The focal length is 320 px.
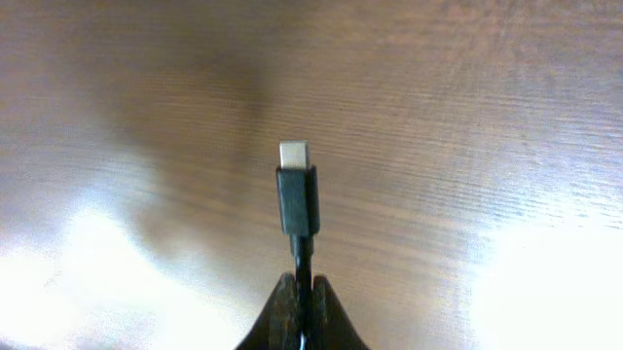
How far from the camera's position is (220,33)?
0.469ft

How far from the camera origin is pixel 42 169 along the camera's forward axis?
236 millimetres

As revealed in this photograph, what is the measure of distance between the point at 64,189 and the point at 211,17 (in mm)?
189

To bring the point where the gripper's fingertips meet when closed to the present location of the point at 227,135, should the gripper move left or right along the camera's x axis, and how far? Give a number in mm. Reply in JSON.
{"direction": "left", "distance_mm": 42}

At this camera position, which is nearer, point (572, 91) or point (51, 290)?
point (572, 91)

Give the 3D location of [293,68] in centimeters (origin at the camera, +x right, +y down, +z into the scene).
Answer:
(-0.7, -4.6, 13.9)

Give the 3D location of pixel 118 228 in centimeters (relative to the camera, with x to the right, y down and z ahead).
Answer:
(-14.2, 4.1, 23.4)

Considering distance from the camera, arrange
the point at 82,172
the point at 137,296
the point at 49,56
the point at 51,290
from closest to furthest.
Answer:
the point at 49,56 → the point at 82,172 → the point at 137,296 → the point at 51,290

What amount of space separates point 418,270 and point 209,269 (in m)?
0.138

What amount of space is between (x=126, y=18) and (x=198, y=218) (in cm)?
11.6

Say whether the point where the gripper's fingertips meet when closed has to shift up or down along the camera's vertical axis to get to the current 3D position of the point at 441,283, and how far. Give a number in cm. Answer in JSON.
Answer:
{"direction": "down", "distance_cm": 2.1}

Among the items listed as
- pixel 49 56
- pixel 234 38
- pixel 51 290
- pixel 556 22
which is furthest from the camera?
pixel 51 290

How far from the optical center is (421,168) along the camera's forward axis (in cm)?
13.8

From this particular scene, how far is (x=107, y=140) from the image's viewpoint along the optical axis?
19.8 centimetres

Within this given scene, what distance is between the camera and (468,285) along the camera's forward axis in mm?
155

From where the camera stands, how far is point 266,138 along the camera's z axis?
0.158 m

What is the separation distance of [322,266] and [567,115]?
13.3cm

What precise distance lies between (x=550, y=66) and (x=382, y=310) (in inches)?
5.63

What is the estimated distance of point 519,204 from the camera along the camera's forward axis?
0.131m

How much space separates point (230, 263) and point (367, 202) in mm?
107

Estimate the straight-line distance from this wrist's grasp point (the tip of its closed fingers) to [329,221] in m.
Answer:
0.073

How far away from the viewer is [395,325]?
182mm

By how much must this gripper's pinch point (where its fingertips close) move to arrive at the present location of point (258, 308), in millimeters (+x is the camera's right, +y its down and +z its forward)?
(-35, 59, 124)

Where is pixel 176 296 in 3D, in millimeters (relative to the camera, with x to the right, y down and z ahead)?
(-104, 96, 247)

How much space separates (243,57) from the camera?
14.4 cm

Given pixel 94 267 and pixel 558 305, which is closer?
pixel 558 305
